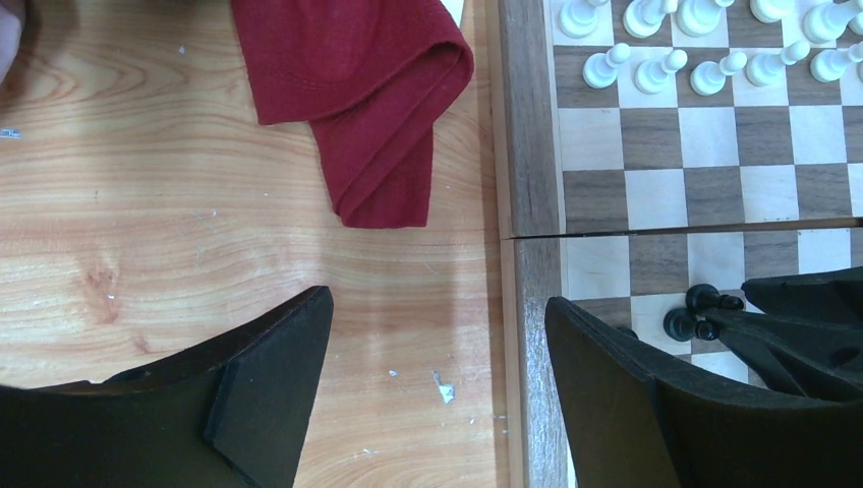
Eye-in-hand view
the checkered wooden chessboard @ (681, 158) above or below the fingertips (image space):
above
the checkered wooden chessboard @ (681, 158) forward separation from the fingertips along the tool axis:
8.8 centimeters
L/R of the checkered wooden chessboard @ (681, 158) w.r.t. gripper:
right
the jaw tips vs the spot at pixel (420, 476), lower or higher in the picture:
higher
